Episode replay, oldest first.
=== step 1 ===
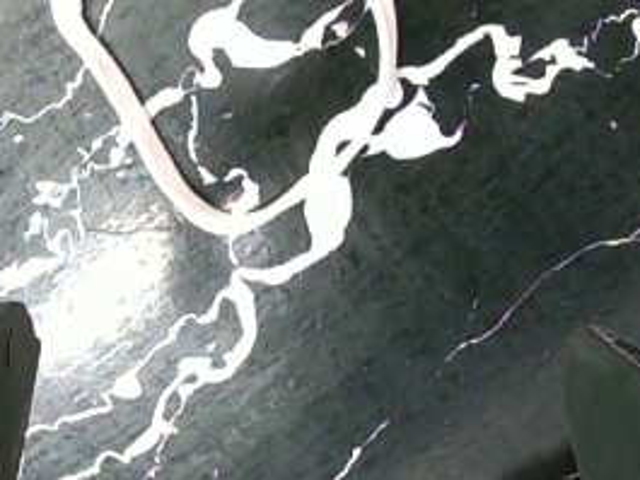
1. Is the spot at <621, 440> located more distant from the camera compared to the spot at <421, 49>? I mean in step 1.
no
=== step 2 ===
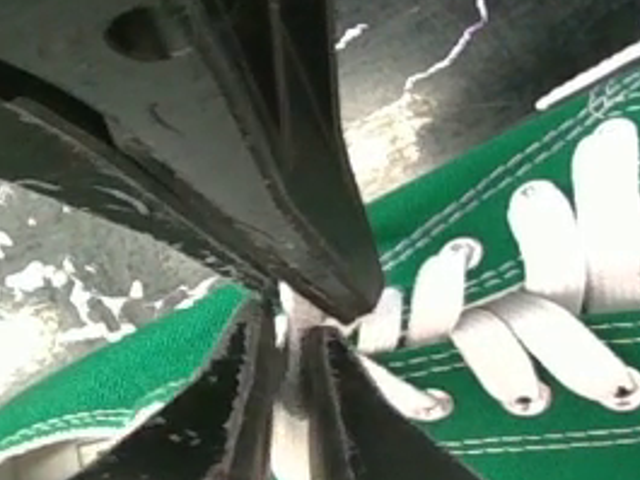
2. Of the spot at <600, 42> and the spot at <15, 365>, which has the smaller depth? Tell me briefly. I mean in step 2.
The spot at <600, 42>, I think.
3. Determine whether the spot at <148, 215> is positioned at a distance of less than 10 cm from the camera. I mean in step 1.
no
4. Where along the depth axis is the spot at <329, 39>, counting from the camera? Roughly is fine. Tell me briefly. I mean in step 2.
About 13 cm.
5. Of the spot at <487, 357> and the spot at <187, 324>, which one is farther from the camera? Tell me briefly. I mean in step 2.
Farther: the spot at <187, 324>
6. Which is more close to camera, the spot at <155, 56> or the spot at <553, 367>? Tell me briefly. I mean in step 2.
The spot at <155, 56> is the nearer one.
